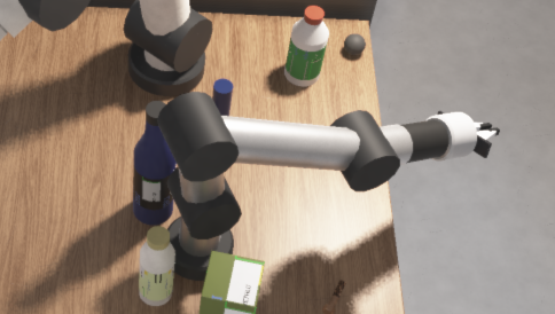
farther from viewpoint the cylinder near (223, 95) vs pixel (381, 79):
Pixel (381, 79).
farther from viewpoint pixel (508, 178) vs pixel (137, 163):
Pixel (508, 178).
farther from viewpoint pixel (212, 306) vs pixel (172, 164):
Pixel (172, 164).
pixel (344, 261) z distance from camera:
1.53 m.
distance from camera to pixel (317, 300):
1.49 m.
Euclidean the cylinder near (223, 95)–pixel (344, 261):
0.32 m.
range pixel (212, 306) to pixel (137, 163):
0.28 m.
